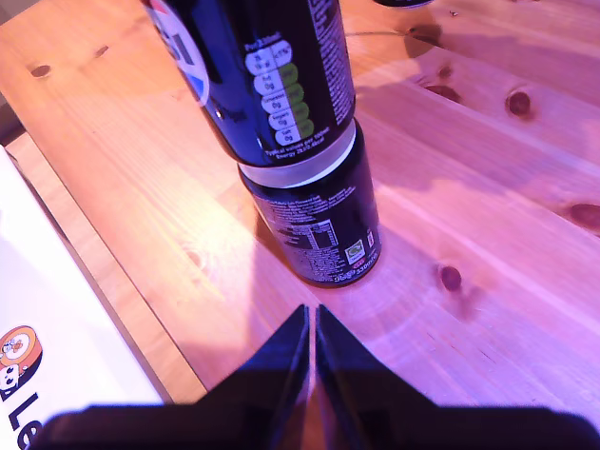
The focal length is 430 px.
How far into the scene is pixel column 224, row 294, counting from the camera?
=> Its depth is about 0.295 metres.
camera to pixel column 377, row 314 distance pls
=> Its depth is about 0.259 metres.
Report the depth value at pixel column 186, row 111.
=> Estimated at 0.422 metres.
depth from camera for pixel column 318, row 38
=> I'd say 0.141 metres.
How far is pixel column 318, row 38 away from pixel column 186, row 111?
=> About 0.308 metres.
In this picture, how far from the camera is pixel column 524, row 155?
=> Around 0.295 metres.
